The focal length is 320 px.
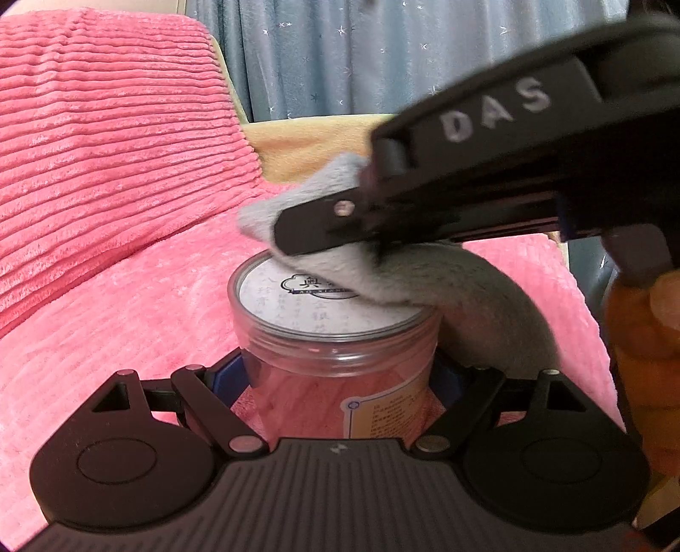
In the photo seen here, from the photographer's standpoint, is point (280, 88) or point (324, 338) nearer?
point (324, 338)

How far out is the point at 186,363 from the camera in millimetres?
191

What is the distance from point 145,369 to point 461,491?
20.8cm

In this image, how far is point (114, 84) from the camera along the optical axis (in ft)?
0.941

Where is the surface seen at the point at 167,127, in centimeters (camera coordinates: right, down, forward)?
(-25.9, -23.0, 38.5)

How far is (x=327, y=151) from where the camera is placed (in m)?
0.524

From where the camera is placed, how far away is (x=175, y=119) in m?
0.398

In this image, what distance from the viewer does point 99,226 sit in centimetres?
29.0

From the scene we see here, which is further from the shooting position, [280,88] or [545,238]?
[280,88]

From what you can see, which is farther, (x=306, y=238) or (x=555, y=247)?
(x=555, y=247)

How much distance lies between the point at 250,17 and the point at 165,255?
1.875ft

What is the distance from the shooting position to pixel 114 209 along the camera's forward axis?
311mm

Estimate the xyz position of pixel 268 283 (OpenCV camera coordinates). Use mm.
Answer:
(-28, 0, 119)

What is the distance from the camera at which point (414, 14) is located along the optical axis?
51.2 cm

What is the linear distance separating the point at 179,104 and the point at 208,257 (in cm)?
28.3

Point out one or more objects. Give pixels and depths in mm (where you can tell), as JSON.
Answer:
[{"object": "blue star curtain", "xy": [361, 55], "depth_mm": 596}, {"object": "pink blanket", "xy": [128, 323], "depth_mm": 228}, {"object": "ribbed pink cushion", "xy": [106, 140], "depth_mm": 291}, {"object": "fluffy grey cloth", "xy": [446, 280], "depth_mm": 99}, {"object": "clear plastic container", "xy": [315, 399]}, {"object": "white printed lid", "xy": [293, 306], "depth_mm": 106}]

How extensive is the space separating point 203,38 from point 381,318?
0.648 metres

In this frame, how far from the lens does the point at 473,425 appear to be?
6.7cm
